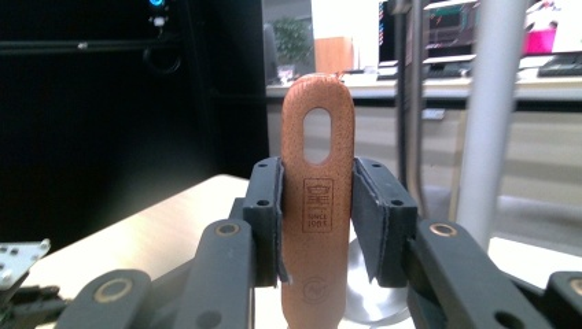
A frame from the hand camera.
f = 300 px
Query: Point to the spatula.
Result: (316, 226)
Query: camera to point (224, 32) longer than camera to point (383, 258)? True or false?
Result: True.
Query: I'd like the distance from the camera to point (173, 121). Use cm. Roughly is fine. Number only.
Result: 154
